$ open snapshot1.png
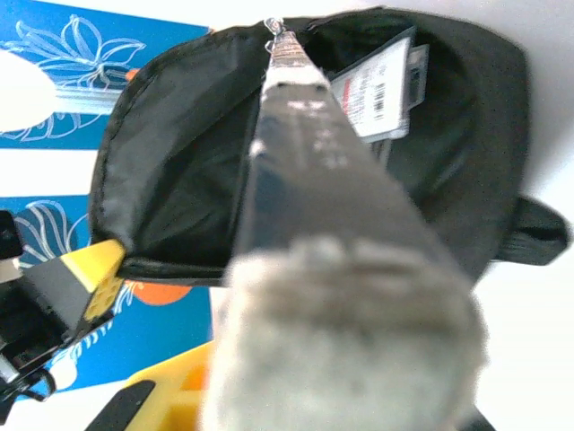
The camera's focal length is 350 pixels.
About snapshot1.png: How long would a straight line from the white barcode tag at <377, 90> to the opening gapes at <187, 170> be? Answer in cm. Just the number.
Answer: 18.5
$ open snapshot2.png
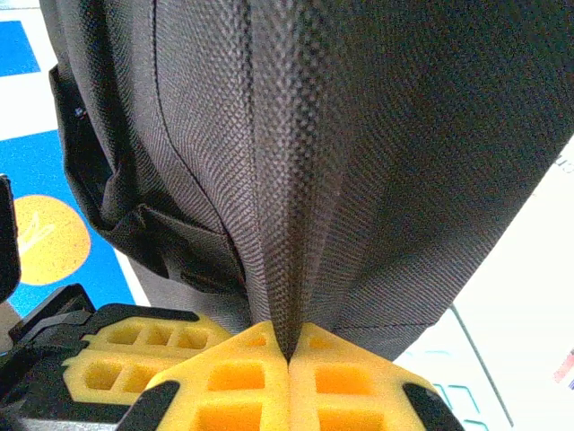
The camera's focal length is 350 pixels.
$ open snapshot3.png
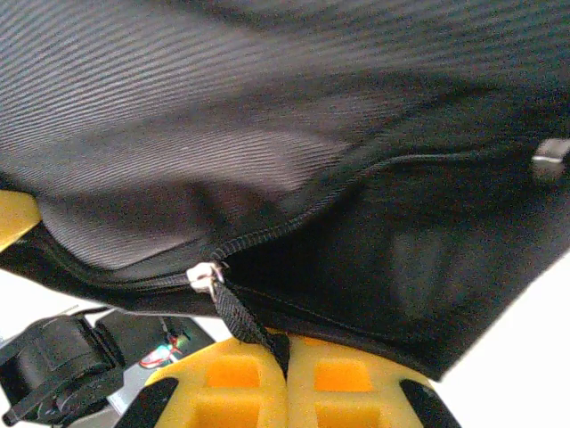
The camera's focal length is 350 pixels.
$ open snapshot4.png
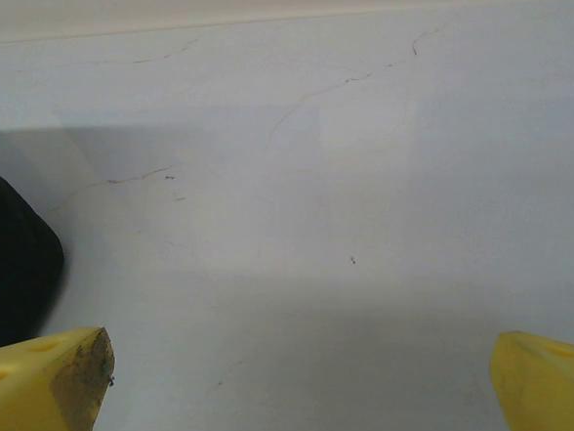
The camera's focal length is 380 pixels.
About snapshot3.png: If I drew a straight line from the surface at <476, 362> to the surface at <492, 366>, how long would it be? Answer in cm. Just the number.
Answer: 0.7
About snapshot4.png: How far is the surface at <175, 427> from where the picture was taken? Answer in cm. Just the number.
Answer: 15.6
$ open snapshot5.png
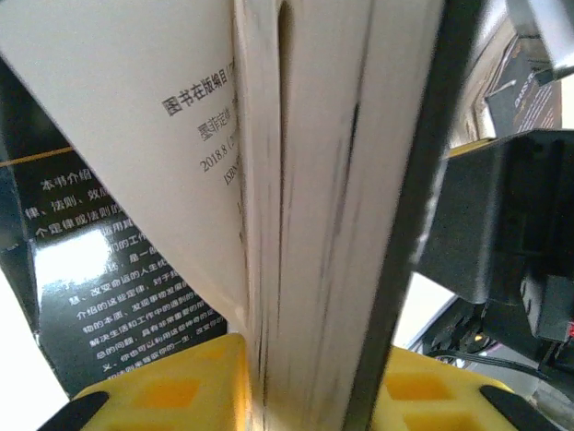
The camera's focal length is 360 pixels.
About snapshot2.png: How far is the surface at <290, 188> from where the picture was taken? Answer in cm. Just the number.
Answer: 6.3
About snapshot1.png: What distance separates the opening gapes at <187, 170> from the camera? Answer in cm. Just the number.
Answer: 29.6
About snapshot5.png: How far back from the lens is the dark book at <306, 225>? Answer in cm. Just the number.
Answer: 6.1
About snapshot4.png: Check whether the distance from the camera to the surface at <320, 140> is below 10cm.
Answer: No
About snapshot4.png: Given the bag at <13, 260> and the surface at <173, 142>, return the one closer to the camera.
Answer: bag at <13, 260>
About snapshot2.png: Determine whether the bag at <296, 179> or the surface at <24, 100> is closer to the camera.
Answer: bag at <296, 179>
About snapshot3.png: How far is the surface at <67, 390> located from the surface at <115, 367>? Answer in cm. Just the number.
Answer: 4.2
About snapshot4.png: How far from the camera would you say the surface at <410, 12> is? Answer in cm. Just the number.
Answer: 36.0
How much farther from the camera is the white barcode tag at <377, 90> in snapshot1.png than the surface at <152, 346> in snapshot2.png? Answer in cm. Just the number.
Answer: 20.0
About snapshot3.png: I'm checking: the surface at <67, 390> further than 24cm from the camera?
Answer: Yes
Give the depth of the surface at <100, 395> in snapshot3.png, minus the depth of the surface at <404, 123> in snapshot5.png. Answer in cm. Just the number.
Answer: 28.8
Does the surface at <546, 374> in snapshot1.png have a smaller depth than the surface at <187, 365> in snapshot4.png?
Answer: No
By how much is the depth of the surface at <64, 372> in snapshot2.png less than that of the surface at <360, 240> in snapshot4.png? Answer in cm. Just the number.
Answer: 9.1
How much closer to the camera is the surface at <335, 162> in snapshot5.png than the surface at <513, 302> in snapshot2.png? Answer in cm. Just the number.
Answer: 11.7
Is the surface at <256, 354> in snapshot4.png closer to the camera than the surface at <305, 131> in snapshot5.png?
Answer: No
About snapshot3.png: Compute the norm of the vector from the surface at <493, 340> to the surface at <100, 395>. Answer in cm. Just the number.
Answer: 34.4
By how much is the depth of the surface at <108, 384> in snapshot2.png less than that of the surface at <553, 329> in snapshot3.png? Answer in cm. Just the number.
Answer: 3.0
